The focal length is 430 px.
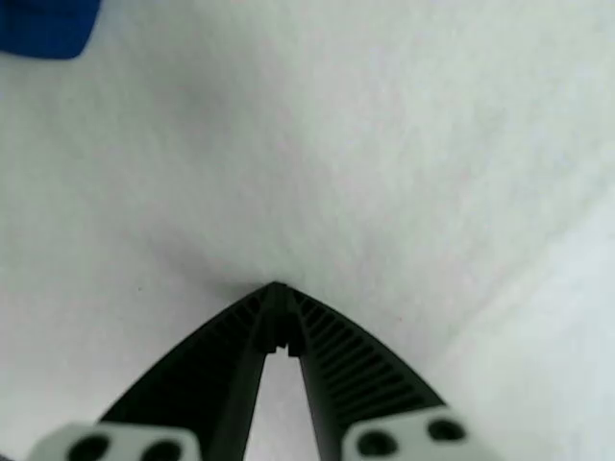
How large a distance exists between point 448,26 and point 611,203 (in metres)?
0.067

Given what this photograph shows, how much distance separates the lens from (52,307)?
13.7cm

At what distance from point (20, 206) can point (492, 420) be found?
16.6cm

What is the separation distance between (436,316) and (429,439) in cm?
6.5

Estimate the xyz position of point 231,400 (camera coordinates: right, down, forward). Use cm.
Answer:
(-1.5, 3.4, 8.7)

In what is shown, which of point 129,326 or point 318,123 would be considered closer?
point 318,123

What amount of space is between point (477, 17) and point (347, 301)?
8.3 cm

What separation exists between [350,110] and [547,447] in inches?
5.51

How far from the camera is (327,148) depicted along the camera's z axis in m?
0.116

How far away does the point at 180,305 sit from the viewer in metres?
0.137

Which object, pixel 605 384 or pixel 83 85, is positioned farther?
pixel 605 384

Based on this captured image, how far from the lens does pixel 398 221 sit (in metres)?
0.124

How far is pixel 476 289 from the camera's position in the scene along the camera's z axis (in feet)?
0.431

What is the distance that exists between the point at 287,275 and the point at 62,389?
0.090 meters

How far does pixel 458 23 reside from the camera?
4.11 inches

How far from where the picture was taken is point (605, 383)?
144 mm

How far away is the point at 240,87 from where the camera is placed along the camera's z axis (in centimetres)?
11.1

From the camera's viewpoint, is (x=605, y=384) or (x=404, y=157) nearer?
(x=404, y=157)

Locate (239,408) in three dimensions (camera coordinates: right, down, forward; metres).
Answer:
(-0.014, 0.036, 0.090)

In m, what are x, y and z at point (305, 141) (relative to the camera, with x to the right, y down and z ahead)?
(-0.001, -0.024, 0.116)

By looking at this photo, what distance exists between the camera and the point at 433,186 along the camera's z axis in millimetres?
119
